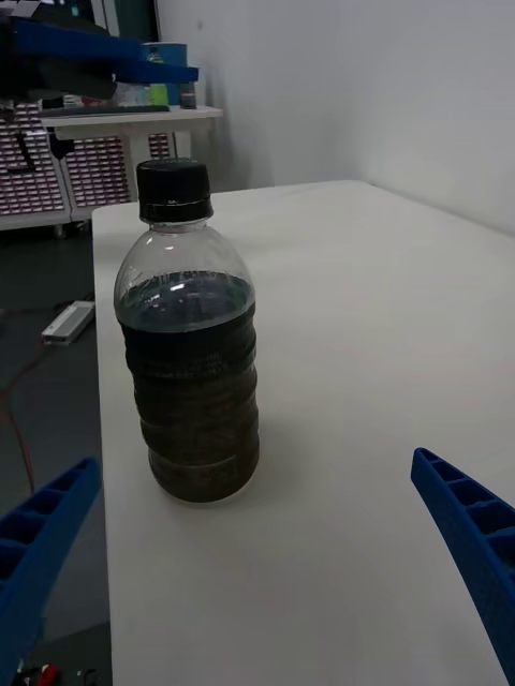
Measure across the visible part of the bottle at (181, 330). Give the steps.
Real span ≈ 6.2 cm
Opposite edges: (123, 332), (254, 329)
Span in the image = √((254 - 123)² + (332 - 329)²) = 131 px
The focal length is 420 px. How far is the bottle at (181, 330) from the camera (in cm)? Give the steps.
Distance from the camera = focal length × real span / span in the image = 420 × 6.2 / 131 = 19.9 cm
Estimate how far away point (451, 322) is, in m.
0.422
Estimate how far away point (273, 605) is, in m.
0.200
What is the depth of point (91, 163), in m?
2.984
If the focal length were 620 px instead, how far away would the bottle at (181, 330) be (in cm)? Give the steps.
Distance from the camera = focal length × real span / span in the image = 620 × 6.2 / 131 = 29.3 cm
